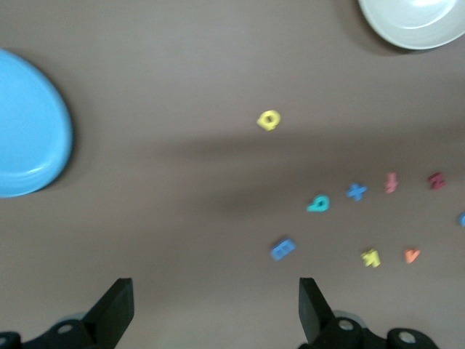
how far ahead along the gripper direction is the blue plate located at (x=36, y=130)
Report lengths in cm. About 23.4cm
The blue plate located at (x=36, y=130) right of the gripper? Nope
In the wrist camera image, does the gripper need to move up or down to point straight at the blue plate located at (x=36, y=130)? Up
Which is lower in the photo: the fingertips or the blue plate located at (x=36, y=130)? The fingertips
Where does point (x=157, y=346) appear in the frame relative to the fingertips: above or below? Below
